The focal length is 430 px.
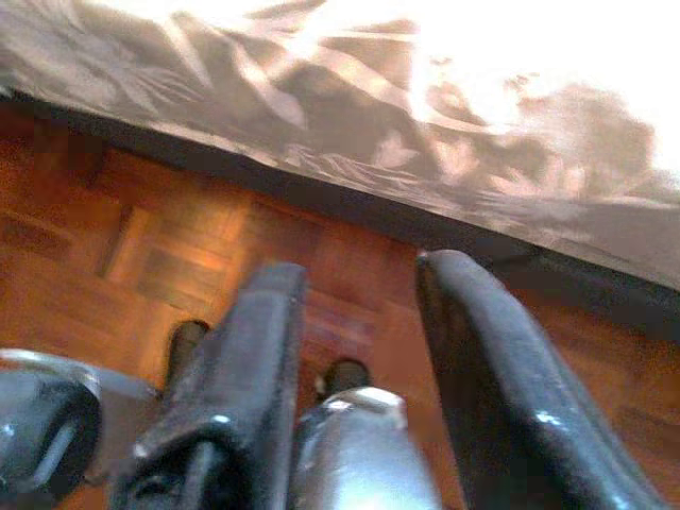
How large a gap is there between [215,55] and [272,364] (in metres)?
0.30

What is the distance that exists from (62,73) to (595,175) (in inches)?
18.68

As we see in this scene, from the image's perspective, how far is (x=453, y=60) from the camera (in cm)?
28.6

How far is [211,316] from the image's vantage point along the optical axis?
0.70 meters

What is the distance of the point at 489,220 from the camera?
43.7 cm

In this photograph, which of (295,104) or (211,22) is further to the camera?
(295,104)

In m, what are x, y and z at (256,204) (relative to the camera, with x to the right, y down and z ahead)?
(-0.136, -0.078, 0.713)

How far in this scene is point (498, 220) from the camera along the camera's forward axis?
43.1 centimetres

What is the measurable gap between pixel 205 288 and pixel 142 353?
0.15 m

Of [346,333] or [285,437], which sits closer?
[285,437]

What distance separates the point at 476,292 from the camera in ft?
0.24

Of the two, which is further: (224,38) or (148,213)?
(148,213)

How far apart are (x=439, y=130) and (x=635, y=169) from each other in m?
0.14

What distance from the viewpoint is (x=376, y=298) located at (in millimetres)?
703

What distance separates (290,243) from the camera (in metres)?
0.71

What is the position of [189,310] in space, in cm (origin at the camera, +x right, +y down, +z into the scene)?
(-24.4, 9.8, 70.2)

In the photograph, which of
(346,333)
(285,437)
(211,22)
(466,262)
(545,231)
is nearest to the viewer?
(285,437)

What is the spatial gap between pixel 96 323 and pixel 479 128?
2.192 feet

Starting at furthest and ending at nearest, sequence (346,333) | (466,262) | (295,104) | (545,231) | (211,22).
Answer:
1. (346,333)
2. (545,231)
3. (295,104)
4. (211,22)
5. (466,262)

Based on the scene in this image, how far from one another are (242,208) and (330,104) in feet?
1.36

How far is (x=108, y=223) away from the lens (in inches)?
27.96

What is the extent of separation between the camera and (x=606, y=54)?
0.27m

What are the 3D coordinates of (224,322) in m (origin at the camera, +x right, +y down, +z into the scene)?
(-0.018, 0.011, 0.068)
